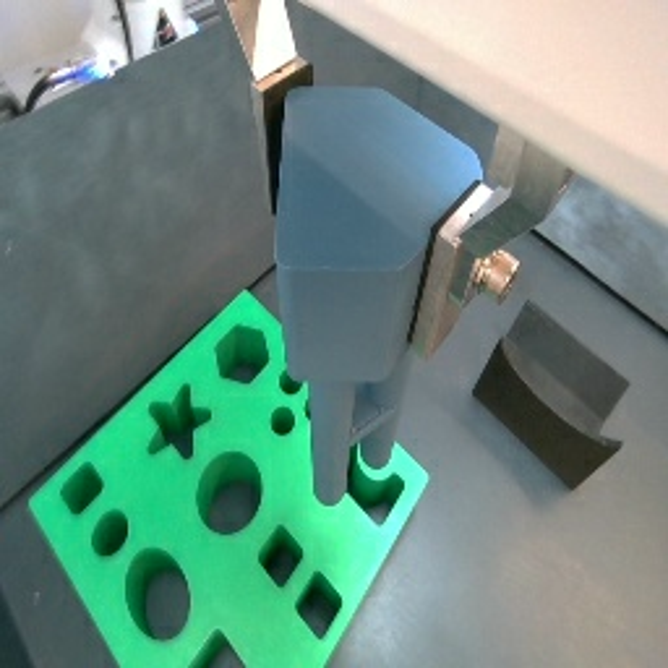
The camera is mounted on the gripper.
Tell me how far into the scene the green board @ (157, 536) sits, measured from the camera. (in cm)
I'd say 31.8 cm.

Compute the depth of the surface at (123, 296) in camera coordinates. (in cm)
39.1 cm.

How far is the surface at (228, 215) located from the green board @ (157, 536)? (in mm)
Straight line: 266 mm.

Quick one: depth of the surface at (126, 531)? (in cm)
I'd say 34.9 cm.

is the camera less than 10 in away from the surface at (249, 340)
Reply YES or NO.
NO

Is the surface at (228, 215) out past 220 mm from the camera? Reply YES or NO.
YES

